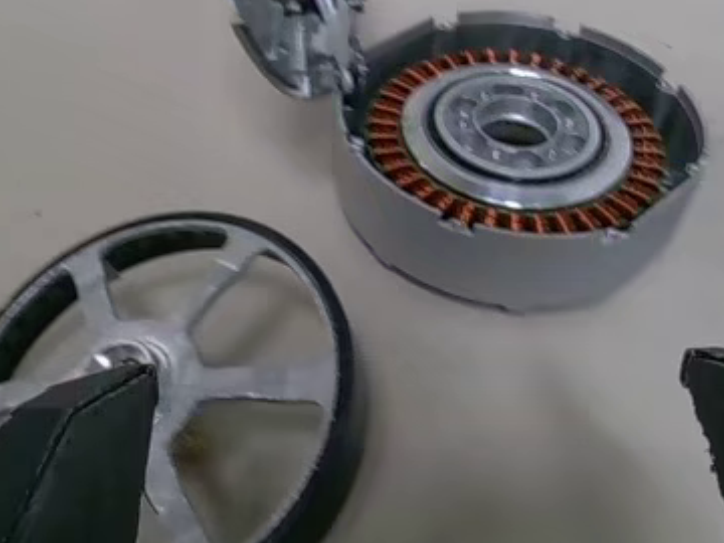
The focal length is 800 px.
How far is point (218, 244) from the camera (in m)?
0.163
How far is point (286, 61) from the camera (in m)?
0.174
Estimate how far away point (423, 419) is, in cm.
16.7
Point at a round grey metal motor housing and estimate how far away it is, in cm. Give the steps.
Pixel: (485, 252)
Opposite edges: (343, 118), (686, 204)
Size in pixels = √((686 − 343)² + (204 − 118)²) = 354 px
Actual size ≈ 8.4 cm
Depth = focal length × actual size / size in pixels = 800 × 8.4 / 354 = 19.0 cm
